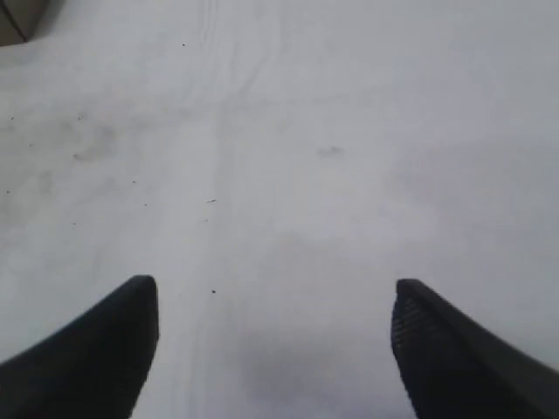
Q1. How far is the spot at x=300, y=168 from me, looking through this camera? Reply in plain English.
A1. Depth: 22.6cm.

Q2. How far is the spot at x=380, y=323 from me, looking through this camera? Reply in plain English.
A2. Depth: 17.5cm.

Q3. How far is the spot at x=436, y=62 from me, looking through this camera? Reply in plain English.
A3. Depth: 25.6cm.

Q4. How far is the spot at x=504, y=161 from me, looking through this camera? Reply in plain English.
A4. Depth: 21.0cm.

Q5. How far is the spot at x=485, y=97 from me, looking through this camera? Reply in plain English.
A5. Depth: 23.5cm.

Q6. How far is the spot at x=414, y=317 from me, looking through this camera? Reply in plain English.
A6. Depth: 10.6cm.

Q7. The spot at x=540, y=360 — depth? Reply in plain English.
A7. Approximately 16.0cm.

